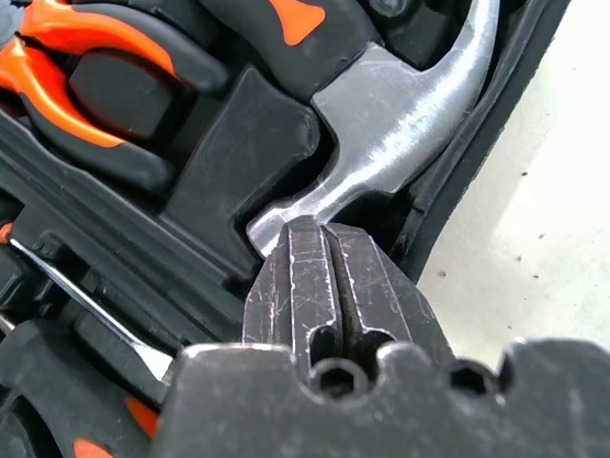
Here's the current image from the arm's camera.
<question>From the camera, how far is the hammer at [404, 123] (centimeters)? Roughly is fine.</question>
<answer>The depth is 12 cm.</answer>
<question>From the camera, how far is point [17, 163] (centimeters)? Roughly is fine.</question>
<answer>The depth is 15 cm.</answer>
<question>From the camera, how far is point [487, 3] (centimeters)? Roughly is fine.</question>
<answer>The depth is 12 cm.</answer>
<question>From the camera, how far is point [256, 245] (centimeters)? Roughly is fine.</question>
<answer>The depth is 12 cm.</answer>
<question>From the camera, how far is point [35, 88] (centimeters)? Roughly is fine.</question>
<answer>The depth is 15 cm.</answer>
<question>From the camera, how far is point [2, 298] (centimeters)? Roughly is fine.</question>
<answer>The depth is 15 cm.</answer>
